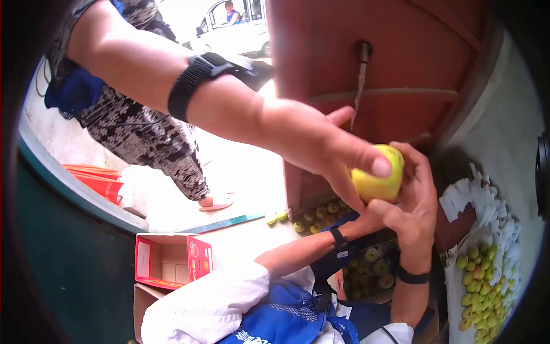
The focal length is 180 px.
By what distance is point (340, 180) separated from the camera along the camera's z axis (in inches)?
6.66

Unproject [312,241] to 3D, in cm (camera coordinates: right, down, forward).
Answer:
(6.9, 15.3, 39.0)

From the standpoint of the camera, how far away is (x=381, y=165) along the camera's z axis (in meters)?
0.112

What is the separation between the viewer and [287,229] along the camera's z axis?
0.942 m

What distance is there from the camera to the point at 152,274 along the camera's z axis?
712mm

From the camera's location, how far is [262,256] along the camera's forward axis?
0.377 m

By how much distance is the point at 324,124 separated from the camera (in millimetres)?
123

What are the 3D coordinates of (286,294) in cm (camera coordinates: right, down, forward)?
(0.9, 27.2, 33.6)

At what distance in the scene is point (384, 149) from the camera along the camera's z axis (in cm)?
16.7

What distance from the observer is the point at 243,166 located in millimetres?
1142

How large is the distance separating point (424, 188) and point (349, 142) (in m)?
0.130

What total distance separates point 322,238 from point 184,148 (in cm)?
48.6

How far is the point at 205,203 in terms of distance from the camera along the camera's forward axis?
3.209ft

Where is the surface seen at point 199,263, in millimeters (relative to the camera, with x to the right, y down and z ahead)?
(-400, 420, 706)
